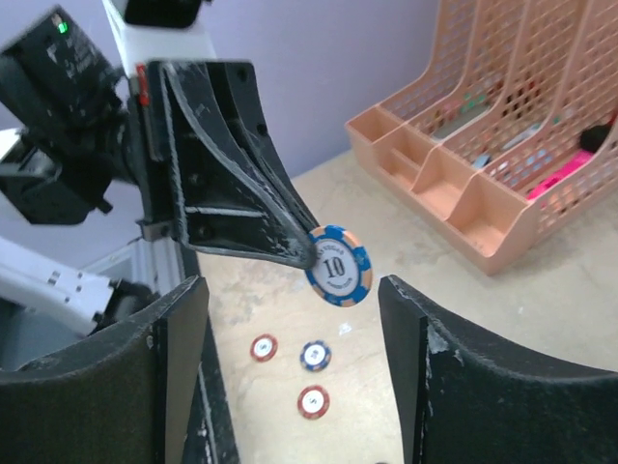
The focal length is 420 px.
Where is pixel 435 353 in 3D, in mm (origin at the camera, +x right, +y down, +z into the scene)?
(27, 26, 89)

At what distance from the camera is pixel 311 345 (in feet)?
1.80

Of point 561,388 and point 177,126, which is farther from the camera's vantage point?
point 177,126

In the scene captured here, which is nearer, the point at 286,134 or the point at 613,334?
the point at 613,334

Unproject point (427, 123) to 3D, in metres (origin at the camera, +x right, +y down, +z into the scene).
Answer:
(0.191, -0.177, 0.690)

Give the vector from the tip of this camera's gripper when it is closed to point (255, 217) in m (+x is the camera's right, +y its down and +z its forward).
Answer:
(-0.021, -0.025, 0.061)

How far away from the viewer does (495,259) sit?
1.690ft

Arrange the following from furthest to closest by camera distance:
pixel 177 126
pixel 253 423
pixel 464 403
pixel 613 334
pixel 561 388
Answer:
pixel 253 423 > pixel 613 334 > pixel 177 126 > pixel 464 403 > pixel 561 388

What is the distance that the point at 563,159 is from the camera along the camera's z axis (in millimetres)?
608

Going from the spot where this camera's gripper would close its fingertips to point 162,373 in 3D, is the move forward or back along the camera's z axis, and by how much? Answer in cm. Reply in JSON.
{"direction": "back", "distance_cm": 5.3}

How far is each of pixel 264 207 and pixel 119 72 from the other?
0.14 m

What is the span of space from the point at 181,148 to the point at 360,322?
397mm

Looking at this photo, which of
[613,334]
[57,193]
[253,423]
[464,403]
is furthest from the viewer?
[253,423]

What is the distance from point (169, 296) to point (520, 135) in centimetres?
67.7

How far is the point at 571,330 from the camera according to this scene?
0.46 meters

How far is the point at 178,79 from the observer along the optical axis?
0.664 ft

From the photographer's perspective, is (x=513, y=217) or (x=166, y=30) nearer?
(x=166, y=30)

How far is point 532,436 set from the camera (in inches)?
2.26

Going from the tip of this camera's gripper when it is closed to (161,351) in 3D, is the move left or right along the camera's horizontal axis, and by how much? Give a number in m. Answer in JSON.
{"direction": "left", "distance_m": 0.028}

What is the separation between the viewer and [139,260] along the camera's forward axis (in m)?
0.78

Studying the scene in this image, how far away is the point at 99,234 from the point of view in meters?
0.78

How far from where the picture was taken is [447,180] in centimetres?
62.5

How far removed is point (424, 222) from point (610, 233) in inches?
8.96

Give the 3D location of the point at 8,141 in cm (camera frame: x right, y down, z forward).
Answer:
(-23.5, -7.0, 31.8)

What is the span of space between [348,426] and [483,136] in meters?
0.49

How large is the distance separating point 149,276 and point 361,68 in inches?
20.81

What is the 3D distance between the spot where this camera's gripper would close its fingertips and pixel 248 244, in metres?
0.08
